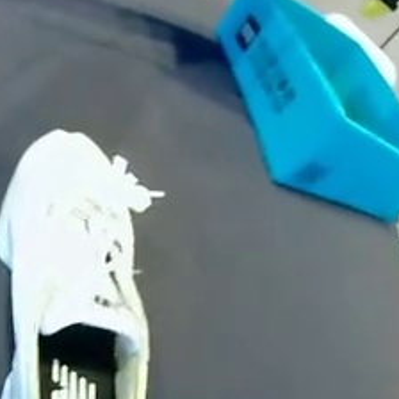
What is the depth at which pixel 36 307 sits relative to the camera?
0.578 feet

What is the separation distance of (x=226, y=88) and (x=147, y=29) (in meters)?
0.160

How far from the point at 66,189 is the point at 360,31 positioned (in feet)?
6.340

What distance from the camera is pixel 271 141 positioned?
1.678 feet

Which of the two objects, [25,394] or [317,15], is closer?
[25,394]

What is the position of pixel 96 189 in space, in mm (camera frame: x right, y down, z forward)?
(-71, -8, 256)

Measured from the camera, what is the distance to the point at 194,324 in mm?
330

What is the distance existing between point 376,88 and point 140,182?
573 millimetres

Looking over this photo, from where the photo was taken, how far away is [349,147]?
1.464ft

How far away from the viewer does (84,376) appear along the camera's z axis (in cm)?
22.1

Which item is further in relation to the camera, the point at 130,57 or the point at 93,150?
the point at 130,57

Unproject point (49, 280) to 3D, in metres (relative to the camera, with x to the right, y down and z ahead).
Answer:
(-0.080, 0.043, 0.185)

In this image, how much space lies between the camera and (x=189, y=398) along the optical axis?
0.290 m

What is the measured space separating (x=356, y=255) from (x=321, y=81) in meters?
0.253

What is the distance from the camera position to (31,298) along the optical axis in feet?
0.592

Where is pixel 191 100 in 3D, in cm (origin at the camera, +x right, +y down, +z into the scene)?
(-0.5, -13.7, 51.2)

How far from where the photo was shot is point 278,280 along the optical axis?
0.415 meters

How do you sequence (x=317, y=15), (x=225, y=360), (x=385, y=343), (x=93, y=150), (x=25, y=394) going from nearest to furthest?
(x=25, y=394) → (x=93, y=150) → (x=225, y=360) → (x=385, y=343) → (x=317, y=15)

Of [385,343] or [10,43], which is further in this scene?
[385,343]

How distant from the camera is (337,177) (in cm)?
50.2

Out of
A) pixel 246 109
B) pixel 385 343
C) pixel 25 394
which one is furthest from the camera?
pixel 246 109

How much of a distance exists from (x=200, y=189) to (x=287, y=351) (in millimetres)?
199

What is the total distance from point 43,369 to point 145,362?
2.88 inches
